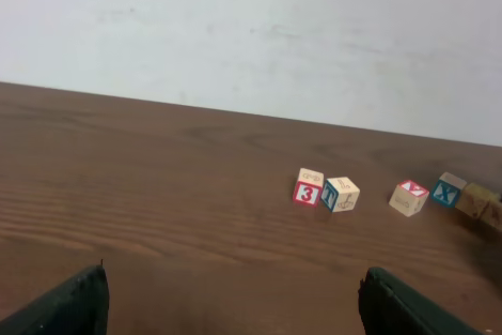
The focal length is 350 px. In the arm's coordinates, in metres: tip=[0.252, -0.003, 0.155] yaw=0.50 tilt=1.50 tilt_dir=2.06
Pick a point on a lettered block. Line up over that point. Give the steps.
Lettered block: at (310, 180)
Spot straight below the gripper: below the image
Error right in the image ≈ 0.110 m
Error up in the image ≈ 0.272 m
Image right, in the arm's axes = (cos(yaw), sin(yaw)) = (cos(0.50), sin(0.50)) = (0.878, 0.479)
Image up, in the arm's axes = (-sin(yaw), cos(yaw)) = (-0.479, 0.878)
Move = error right * image right + error up * image up = 0.110 * (0.878, 0.479) + 0.272 * (-0.479, 0.878) = (-0.034, 0.292) m
New position = tip + move = (0.252, -0.003) + (-0.034, 0.292) = (0.218, 0.289) m
Length of the move = sqrt((-0.034)^2 + 0.292^2) = 0.294 m
Lined up to begin with (within 0.02 m)? 0.294 >= 0.02, so no
